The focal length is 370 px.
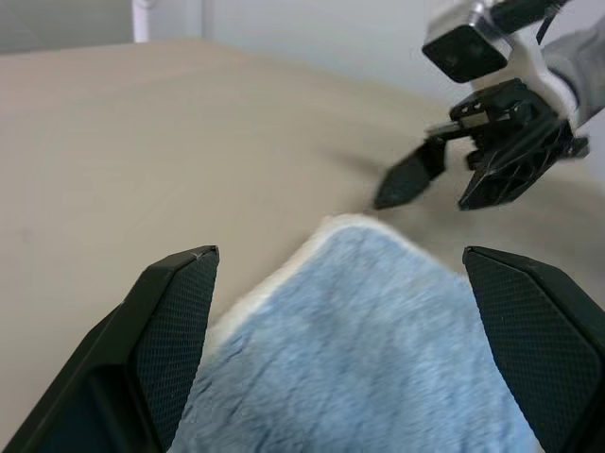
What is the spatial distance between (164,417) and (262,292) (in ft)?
0.29

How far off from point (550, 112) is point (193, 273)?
0.713 feet

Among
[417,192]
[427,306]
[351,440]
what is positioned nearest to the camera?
[351,440]

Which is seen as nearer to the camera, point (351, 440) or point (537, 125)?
point (351, 440)

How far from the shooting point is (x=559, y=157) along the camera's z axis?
205 millimetres

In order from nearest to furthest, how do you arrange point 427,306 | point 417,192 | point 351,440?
point 351,440
point 427,306
point 417,192

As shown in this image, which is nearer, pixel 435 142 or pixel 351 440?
pixel 351 440

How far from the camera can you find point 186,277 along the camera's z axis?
0.08m

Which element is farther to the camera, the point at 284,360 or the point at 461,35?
the point at 461,35

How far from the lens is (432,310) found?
170 mm

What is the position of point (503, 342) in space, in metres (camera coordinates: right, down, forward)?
(0.045, 0.026, 0.083)

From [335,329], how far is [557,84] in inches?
7.42

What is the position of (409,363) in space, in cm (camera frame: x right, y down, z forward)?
(4.2, 5.4, 14.6)

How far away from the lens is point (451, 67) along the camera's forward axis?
22.1 centimetres

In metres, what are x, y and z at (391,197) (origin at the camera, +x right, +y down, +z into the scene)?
(0.055, -0.019, 0.229)

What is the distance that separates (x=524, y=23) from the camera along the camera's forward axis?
19.4 centimetres

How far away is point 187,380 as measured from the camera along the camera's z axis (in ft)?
0.26

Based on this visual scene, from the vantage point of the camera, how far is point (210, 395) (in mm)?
117

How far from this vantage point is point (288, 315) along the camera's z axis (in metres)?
0.15

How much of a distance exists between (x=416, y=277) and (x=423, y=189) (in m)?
0.08

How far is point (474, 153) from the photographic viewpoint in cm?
23.7

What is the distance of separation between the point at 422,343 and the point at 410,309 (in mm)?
19

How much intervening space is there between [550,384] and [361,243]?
0.14 m
